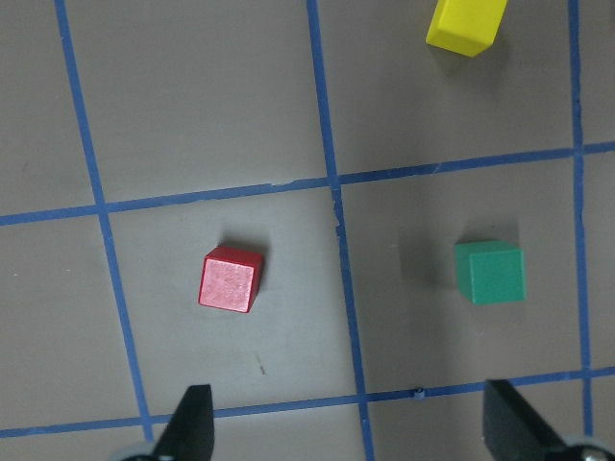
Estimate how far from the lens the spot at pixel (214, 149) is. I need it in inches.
approx. 16.6 inches
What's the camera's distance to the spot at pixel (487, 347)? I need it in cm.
approx. 45.3 centimetres
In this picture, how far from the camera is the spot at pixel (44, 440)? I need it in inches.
approx. 19.6 inches
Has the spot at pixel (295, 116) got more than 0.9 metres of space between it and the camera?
nope
